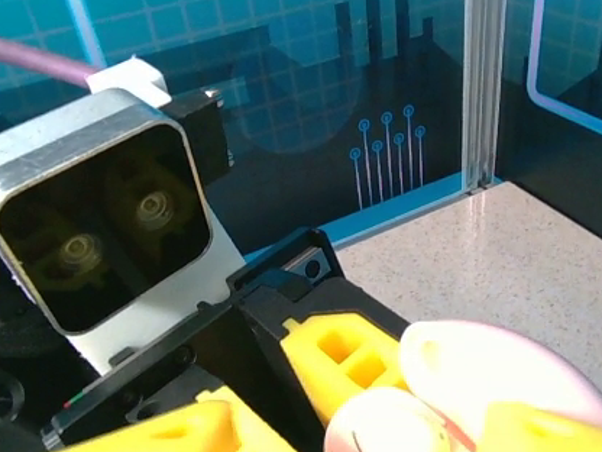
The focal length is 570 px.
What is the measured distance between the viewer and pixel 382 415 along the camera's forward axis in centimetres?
9.9

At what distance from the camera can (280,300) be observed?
0.15m

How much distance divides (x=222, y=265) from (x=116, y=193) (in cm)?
5.7

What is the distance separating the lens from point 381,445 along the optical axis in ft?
0.31

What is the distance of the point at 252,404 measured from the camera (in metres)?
0.16

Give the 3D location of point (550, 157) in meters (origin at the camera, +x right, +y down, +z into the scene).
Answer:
(0.349, -0.096, 0.764)

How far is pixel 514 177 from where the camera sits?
0.85 m

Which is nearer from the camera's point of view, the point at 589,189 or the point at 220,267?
the point at 220,267

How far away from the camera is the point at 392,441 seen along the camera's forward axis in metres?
0.10

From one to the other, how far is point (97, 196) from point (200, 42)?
56.9cm

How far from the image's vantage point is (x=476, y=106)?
0.83 metres

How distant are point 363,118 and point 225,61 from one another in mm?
216

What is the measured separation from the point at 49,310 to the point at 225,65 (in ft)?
1.92

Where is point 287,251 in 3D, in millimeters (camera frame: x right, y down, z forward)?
(-4, 8, 181)

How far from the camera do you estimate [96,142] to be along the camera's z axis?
0.375 feet

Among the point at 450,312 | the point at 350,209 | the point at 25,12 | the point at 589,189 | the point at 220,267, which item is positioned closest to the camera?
the point at 220,267

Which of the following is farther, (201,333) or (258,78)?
(258,78)
